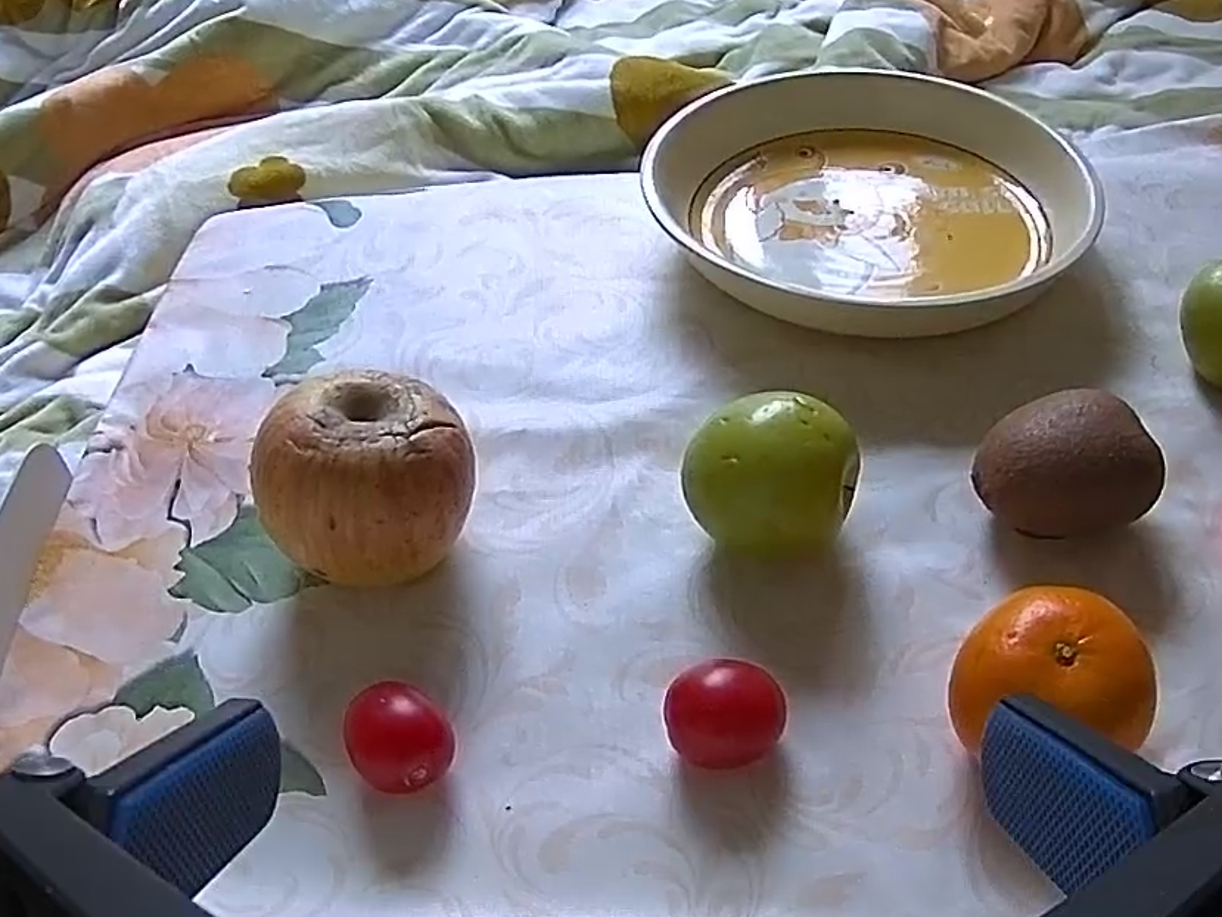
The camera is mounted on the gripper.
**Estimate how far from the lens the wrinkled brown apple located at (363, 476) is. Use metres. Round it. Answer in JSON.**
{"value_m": 0.31}

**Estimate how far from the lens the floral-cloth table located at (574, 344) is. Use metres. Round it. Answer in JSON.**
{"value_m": 0.43}

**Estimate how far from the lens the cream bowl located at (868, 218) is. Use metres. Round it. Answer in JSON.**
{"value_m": 0.47}

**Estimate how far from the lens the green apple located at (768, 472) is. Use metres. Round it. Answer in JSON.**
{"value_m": 0.32}

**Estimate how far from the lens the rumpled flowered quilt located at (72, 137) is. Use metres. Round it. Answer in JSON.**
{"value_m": 0.92}

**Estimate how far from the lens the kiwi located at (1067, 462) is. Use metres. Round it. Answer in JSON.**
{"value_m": 0.32}

